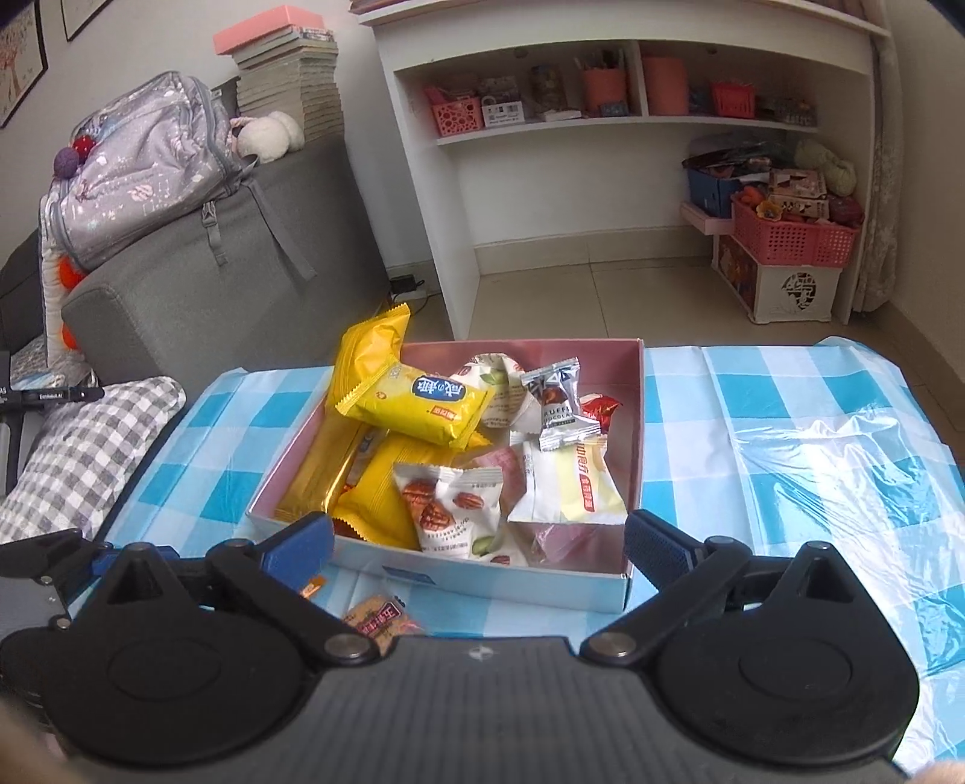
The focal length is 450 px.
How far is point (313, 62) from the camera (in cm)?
74.2
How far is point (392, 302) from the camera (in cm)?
124.9
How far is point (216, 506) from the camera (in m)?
0.347
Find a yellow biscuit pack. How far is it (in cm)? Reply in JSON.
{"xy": [427, 406], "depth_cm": 27.3}
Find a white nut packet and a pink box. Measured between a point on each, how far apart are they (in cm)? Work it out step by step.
White nut packet: at (453, 505), depth ≈ 23.2 cm
Pink box: at (611, 366), depth ≈ 34.3 cm
Difference in the image plane ≈ 14.5 cm
Depth difference = 34.3 - 23.2 = 11.1 cm
Straight-line distance = √(difference in the image plane² + depth difference²) = √(14.5² + 11.1²) = 18.3 cm
